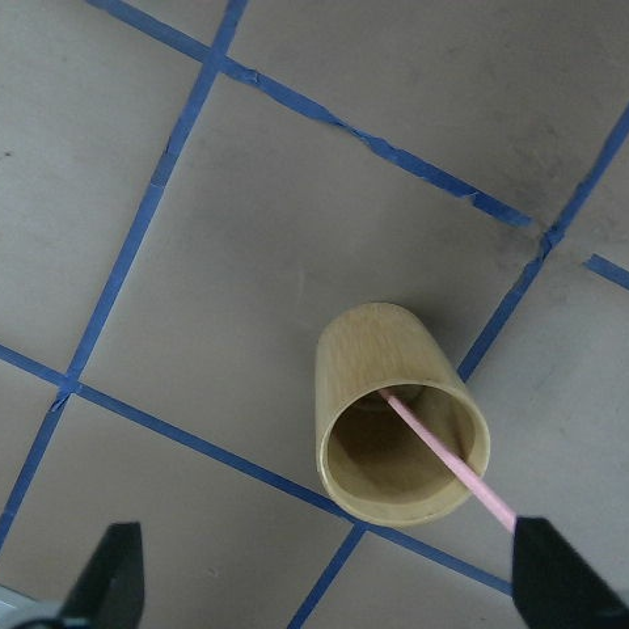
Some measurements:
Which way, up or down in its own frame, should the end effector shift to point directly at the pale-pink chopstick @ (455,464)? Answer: down
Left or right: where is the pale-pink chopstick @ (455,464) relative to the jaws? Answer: right
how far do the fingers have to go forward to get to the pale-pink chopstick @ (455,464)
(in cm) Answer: 13.8 centimetres
